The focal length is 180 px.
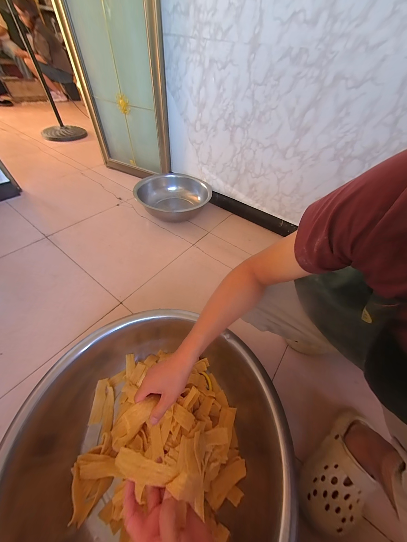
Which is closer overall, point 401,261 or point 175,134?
point 401,261

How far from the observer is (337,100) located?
627 mm

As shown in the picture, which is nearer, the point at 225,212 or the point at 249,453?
the point at 249,453

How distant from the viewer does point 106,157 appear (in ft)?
4.49

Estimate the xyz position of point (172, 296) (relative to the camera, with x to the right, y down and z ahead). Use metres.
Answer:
(-0.128, 0.108, 0.756)

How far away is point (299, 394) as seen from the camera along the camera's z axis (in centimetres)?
56.7

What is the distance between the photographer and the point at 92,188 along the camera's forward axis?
3.996 ft

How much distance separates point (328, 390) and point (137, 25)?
1.83 meters

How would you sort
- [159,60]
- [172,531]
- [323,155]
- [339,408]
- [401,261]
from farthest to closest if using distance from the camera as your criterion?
[159,60] → [323,155] → [339,408] → [172,531] → [401,261]

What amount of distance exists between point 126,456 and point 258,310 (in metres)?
0.36

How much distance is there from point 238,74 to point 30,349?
127.7 cm

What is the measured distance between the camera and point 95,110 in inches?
46.37

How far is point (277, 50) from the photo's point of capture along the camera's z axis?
2.075 feet

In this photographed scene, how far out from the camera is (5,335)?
2.012 ft

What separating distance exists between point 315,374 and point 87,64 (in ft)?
6.14

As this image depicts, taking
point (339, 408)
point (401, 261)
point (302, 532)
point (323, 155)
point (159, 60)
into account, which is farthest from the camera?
point (159, 60)

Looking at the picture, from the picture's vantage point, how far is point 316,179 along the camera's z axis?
0.79 m

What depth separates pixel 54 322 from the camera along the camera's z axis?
25.62 inches

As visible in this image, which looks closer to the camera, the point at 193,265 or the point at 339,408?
the point at 339,408

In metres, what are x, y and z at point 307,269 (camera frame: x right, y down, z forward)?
(0.160, -0.002, 0.279)

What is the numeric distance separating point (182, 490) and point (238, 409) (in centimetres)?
29.6

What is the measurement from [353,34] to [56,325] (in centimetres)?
131.3

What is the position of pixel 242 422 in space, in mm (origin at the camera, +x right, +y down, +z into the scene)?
(109, 419, 500)
